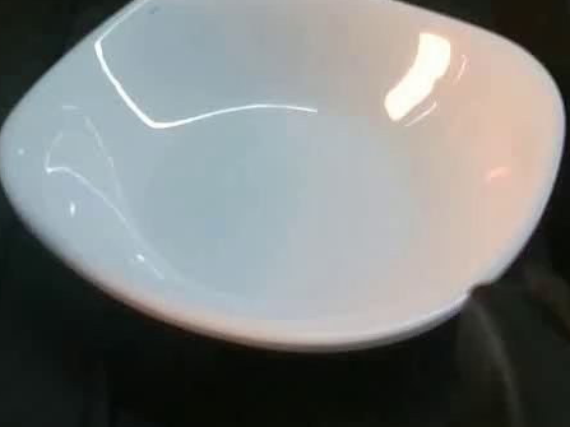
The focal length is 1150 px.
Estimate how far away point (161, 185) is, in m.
0.315
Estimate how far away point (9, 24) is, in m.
0.391
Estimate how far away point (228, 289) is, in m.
0.286
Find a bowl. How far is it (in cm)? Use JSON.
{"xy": [282, 148], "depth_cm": 32.4}
